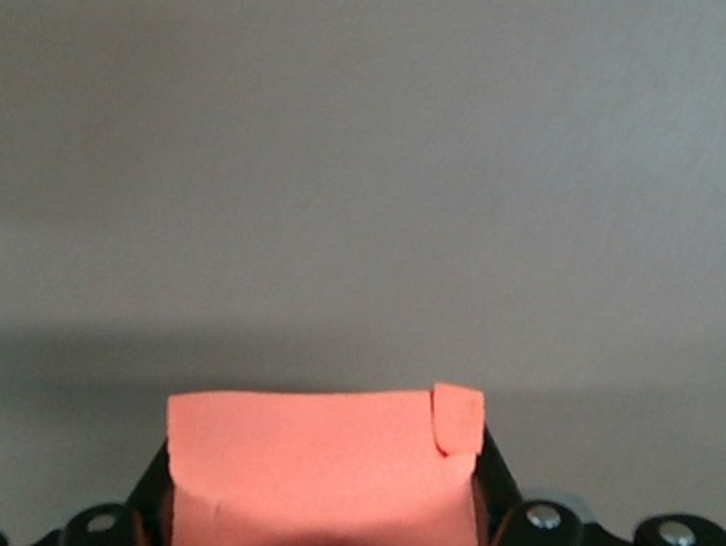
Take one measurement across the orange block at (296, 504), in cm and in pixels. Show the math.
True span ≈ 5.2 cm
Edges: (176, 504), (473, 504)
Span in pixels = 473 - 176 = 297 px
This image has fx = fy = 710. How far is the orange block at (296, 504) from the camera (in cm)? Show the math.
Depth = focal length * true span / span in pixels = 710 * 5.2 / 297 = 12.4 cm
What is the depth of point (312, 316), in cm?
26.5
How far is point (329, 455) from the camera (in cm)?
12.6
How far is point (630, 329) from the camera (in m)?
0.25
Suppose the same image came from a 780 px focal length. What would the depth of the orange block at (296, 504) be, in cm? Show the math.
Depth = focal length * true span / span in pixels = 780 * 5.2 / 297 = 13.7 cm
